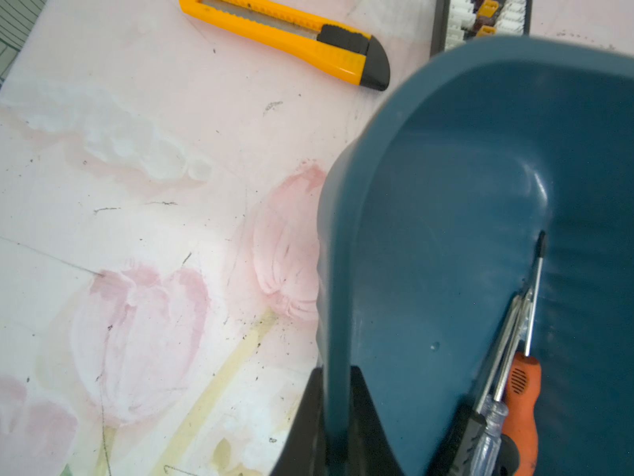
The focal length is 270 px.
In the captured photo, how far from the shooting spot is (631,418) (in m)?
0.127

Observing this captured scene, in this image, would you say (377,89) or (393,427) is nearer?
(393,427)

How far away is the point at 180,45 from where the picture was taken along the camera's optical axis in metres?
0.203

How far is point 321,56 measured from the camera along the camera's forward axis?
0.618 ft

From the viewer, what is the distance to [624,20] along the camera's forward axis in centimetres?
20.3

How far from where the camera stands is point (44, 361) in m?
0.191

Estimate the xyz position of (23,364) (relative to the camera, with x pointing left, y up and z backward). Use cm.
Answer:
(19.1, -7.8, -19.1)

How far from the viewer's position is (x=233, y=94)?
20.1 cm

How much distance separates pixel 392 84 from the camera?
0.200 metres

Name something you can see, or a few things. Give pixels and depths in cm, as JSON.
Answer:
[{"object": "orange-handled screwdriver", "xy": [522, 395], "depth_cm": 16.3}, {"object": "yellow utility knife", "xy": [289, 38], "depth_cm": 18.9}]

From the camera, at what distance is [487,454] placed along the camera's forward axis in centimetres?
16.3

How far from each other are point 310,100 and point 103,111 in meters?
0.148

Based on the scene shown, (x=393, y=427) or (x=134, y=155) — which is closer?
(x=393, y=427)

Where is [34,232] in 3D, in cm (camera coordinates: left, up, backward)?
(19.1, 0.4, -19.6)

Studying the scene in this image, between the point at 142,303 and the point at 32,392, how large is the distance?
8.4cm

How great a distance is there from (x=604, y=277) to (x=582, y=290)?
0.013 metres

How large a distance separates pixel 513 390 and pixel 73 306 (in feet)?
0.970
